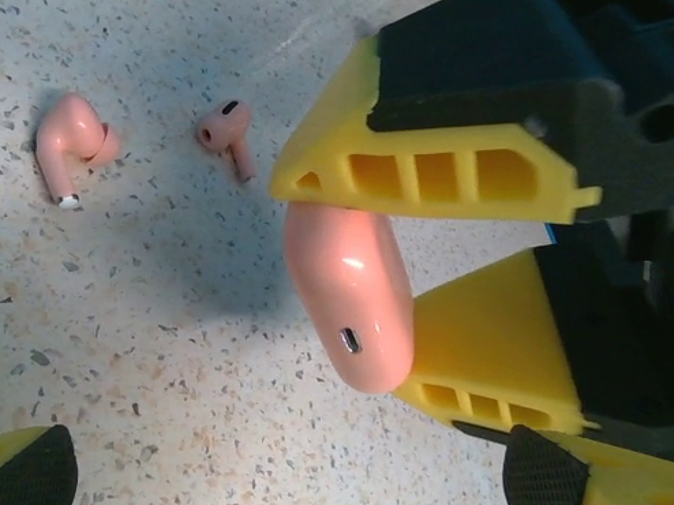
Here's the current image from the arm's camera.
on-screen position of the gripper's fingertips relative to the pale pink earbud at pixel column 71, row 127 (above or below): below
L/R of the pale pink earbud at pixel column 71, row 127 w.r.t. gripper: left
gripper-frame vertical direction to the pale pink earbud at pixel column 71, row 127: up
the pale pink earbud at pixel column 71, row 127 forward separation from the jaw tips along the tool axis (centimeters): 8
